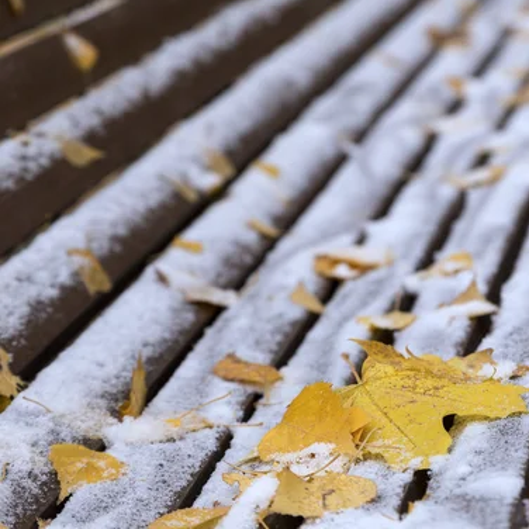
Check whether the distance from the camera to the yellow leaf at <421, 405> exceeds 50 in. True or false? False.
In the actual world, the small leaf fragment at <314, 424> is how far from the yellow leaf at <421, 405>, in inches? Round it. 2 in.
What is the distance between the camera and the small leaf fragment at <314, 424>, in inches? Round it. 22 in.
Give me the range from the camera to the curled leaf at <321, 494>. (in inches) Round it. 20 in.
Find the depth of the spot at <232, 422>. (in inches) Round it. 22 in.
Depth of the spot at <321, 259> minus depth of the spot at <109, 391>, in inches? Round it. 4 in.
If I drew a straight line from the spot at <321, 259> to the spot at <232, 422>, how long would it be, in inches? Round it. 6 in.
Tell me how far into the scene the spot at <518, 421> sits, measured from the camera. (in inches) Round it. 21 in.
